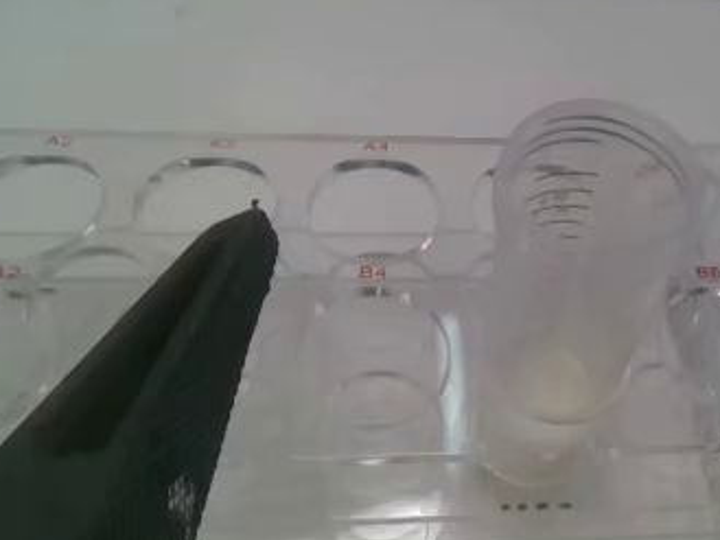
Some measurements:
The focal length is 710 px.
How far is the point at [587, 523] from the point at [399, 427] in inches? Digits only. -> 2.2
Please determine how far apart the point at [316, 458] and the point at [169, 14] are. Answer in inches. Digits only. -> 7.7
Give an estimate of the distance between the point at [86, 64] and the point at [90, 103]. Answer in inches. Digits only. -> 0.8
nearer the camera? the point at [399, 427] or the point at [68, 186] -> point at [399, 427]
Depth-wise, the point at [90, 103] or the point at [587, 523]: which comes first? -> point at [587, 523]
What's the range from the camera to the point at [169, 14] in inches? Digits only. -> 11.7
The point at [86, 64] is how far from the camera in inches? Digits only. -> 11.0
